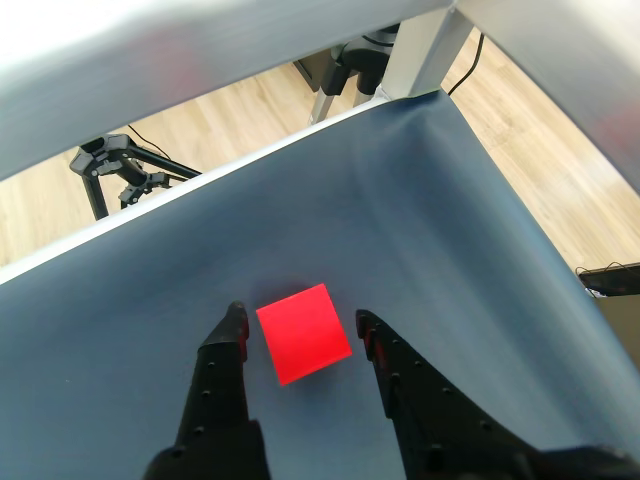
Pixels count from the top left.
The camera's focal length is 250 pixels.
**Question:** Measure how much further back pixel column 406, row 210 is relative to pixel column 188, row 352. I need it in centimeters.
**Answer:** 2.7 cm

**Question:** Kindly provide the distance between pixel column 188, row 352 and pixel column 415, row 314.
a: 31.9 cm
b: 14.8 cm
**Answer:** b

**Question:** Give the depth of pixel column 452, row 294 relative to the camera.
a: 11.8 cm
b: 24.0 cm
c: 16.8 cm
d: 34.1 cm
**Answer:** c

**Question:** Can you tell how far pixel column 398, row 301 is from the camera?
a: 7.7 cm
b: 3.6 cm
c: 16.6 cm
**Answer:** c

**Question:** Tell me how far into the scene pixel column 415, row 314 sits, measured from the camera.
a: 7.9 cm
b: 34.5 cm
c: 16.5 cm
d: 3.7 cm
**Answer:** c

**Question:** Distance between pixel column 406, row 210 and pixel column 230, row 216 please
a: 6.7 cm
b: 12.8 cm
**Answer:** b

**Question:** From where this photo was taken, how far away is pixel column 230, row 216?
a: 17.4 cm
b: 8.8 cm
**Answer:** a

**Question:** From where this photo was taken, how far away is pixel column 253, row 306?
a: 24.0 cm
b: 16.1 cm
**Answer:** b

